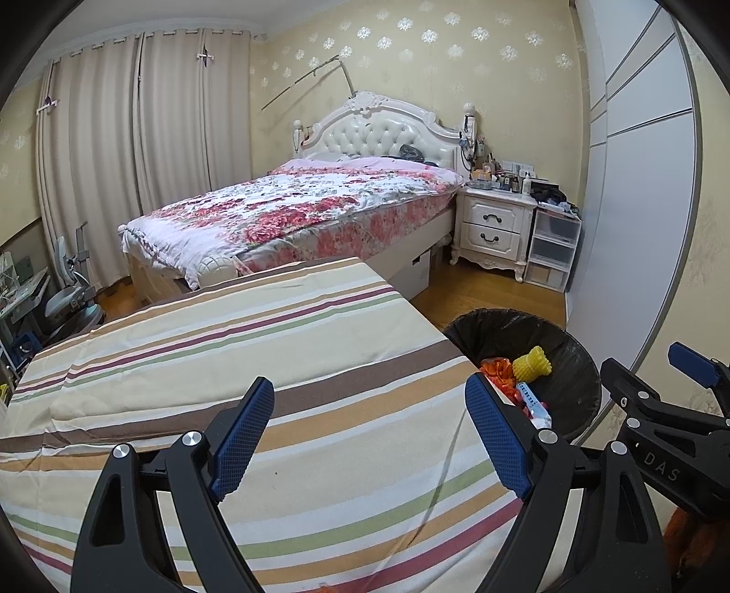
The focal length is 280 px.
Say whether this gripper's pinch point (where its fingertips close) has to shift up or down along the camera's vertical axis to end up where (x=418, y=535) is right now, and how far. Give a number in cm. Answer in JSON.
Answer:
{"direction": "down", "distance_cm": 11.4}

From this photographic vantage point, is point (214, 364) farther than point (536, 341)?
No

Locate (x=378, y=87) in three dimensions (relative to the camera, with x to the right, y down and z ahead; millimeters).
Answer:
(86, -1961, 1947)

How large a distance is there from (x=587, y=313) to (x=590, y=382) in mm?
834

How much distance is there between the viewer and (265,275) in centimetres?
45.4

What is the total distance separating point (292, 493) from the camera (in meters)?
0.16

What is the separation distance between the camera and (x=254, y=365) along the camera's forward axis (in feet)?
0.90

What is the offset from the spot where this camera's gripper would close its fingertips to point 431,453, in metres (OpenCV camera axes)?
(0.048, 0.077, 0.058)

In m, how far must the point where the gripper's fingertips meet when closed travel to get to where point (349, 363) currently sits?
0.15

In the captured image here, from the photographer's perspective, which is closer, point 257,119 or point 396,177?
point 396,177

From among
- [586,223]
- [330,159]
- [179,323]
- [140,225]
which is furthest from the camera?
[330,159]

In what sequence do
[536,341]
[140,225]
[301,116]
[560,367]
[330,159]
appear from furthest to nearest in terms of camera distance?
[301,116]
[330,159]
[140,225]
[536,341]
[560,367]

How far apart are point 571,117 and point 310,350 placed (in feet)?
7.57

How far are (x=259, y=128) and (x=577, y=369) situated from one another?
12.097 feet

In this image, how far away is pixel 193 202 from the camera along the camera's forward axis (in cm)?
141.0

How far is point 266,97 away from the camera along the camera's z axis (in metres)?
2.48

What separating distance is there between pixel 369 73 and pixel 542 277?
228.4 cm

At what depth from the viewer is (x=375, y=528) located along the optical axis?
14.1 cm

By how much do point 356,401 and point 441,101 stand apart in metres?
2.38

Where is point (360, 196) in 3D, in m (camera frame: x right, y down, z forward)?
(-0.033, -0.423, 1.024)

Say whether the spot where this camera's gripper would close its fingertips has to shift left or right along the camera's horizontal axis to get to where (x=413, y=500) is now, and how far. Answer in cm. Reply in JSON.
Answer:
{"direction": "right", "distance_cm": 3.1}

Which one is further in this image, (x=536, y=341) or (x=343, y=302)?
(x=536, y=341)

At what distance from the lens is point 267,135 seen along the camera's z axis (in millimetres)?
2799

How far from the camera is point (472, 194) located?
1628 mm

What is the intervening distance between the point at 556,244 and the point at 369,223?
1327 millimetres

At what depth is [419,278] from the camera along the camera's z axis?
1.57m

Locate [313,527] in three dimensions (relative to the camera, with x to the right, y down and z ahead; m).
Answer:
(-0.037, 0.148, 0.141)
